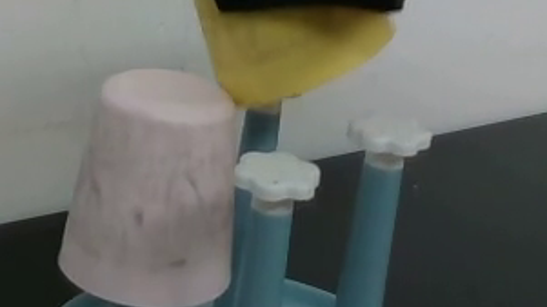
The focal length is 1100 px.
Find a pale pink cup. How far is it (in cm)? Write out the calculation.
Position in the image: (149, 226)
Endpoints: (76, 185), (232, 193)
Size in pixels = √((232 - 76)² + (193 - 185)²) = 156 px
Physical size ≈ 7.1 cm
Depth = focal length · physical size / size in pixels = 1100 · 7.1 / 156 = 50.1 cm
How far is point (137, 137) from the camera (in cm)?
46.0
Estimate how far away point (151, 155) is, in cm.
45.9
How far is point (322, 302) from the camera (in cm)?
61.7
